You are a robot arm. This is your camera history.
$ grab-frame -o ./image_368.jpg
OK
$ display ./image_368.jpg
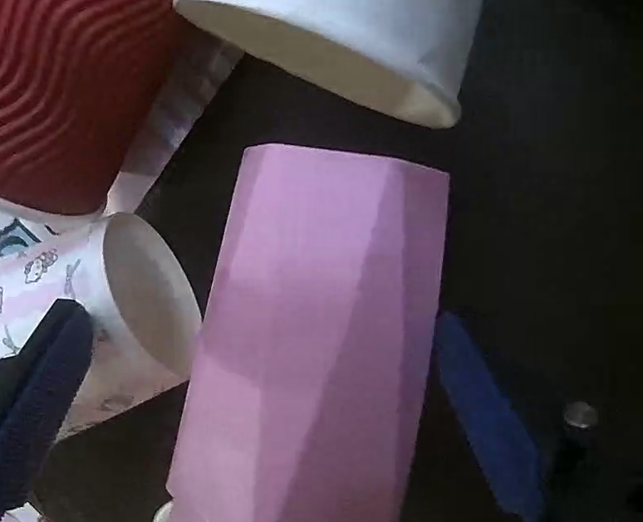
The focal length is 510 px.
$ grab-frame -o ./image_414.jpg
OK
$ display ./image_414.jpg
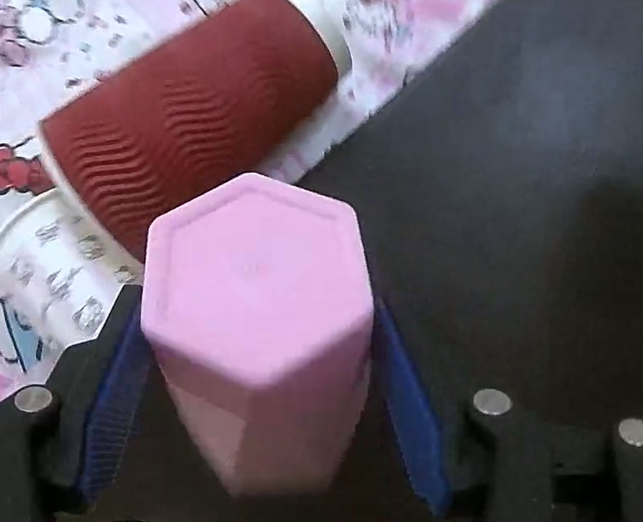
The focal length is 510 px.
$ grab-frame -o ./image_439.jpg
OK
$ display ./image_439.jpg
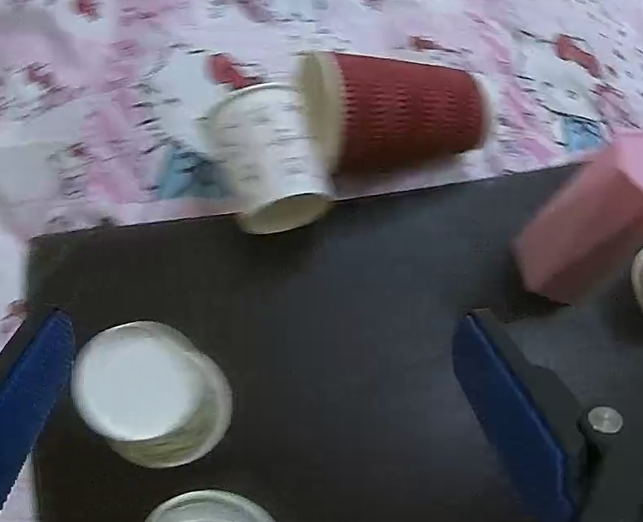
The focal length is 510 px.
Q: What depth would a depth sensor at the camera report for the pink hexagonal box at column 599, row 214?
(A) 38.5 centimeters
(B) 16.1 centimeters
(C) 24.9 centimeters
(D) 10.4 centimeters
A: C
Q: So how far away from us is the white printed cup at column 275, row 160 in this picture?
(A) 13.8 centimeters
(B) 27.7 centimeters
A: B
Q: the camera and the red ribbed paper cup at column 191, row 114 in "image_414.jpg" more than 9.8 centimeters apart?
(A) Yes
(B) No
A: A
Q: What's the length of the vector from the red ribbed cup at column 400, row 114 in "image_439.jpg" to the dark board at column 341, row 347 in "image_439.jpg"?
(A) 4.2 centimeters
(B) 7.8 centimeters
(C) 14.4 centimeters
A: C
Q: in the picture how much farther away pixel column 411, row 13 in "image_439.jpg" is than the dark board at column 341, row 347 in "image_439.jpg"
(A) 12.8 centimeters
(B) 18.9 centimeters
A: A
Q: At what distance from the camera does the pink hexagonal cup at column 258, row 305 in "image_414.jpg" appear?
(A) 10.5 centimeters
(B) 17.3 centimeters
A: A
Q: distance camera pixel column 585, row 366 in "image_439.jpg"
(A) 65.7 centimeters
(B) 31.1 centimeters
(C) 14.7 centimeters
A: B
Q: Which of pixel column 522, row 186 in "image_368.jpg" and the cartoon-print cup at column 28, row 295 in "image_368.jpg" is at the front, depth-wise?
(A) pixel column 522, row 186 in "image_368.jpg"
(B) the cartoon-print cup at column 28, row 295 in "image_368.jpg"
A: B
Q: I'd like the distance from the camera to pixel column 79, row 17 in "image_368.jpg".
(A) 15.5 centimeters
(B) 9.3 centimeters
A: B
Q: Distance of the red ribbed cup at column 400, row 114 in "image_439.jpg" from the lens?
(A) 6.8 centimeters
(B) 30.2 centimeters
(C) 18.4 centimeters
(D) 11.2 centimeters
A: B
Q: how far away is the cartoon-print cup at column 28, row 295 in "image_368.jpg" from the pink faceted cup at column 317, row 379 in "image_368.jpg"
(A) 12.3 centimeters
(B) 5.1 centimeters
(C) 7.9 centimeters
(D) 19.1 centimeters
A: C
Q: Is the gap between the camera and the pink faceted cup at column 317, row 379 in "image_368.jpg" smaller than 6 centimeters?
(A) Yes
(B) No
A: B
